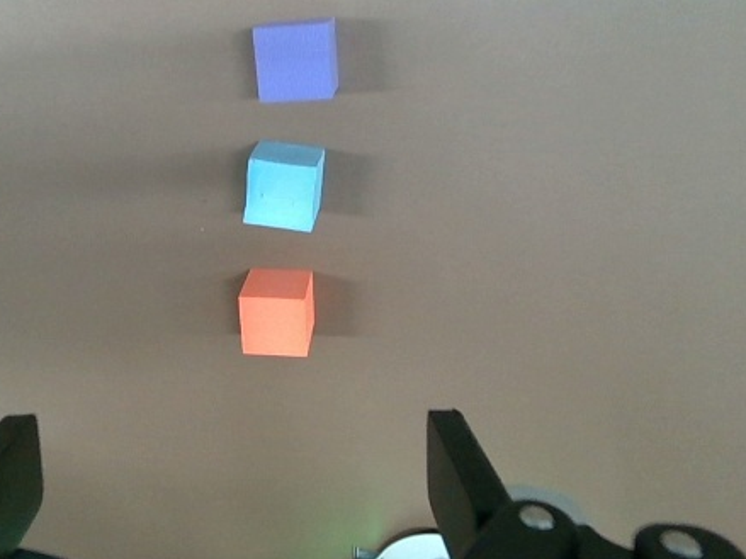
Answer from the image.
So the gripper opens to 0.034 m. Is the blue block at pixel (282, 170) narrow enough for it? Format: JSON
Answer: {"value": false}
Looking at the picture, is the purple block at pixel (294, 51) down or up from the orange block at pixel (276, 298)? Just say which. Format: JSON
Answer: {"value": "up"}
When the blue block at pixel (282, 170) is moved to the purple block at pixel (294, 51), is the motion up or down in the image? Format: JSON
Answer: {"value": "up"}
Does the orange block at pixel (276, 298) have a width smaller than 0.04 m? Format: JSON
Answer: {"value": false}
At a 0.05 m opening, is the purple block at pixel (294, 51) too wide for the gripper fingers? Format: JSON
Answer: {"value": true}
